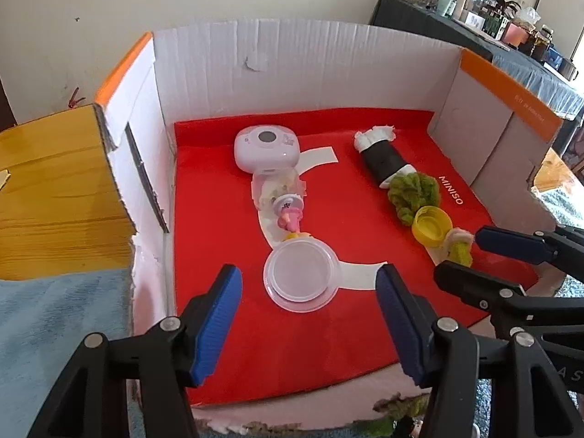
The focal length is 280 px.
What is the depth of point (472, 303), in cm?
11.8
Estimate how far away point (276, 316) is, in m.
0.15
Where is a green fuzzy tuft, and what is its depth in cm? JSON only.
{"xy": [411, 193], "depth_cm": 19.7}
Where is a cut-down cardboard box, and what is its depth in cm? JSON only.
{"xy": [495, 131], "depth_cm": 20.8}
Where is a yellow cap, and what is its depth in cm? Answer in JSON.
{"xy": [431, 224], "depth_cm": 19.5}
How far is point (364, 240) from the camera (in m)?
0.19
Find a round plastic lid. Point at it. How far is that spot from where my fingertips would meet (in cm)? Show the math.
Where the fingertips would meet: at (308, 271), depth ~ 13.1 cm
Round plastic lid: at (301, 269), depth ~ 15.0 cm
Ahead = object depth - fingertip depth = 15.0 - 13.1 = 1.9 cm
Right of the fingertips ~ -0.4 cm
Down from the fingertips ~ 0.4 cm
Straight-line distance = sqrt(ahead**2 + right**2 + down**2) = sqrt(1.9**2 + (-0.4)**2 + 0.4**2) = 2.0 cm
